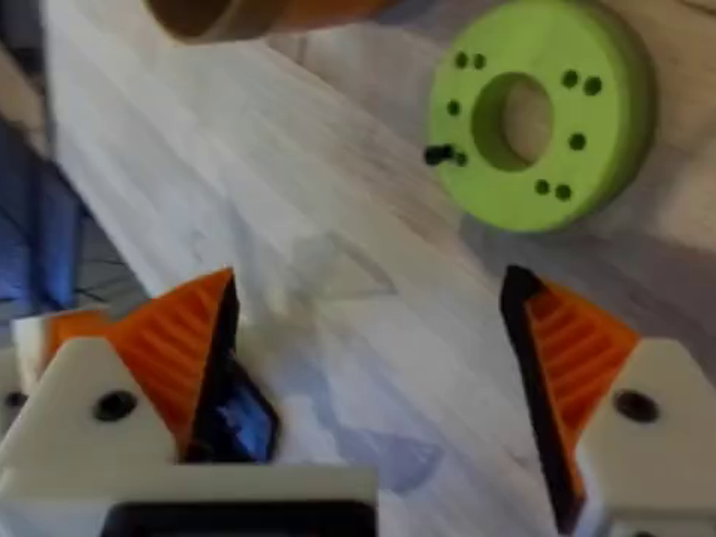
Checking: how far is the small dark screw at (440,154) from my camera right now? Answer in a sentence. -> The small dark screw at (440,154) appears at a camera distance of 23.1 centimetres.
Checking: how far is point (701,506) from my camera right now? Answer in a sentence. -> Point (701,506) appears at a camera distance of 7.9 centimetres.
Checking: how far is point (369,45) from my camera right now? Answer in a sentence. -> Point (369,45) appears at a camera distance of 28.3 centimetres.
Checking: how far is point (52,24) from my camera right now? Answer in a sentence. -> Point (52,24) appears at a camera distance of 70.4 centimetres.
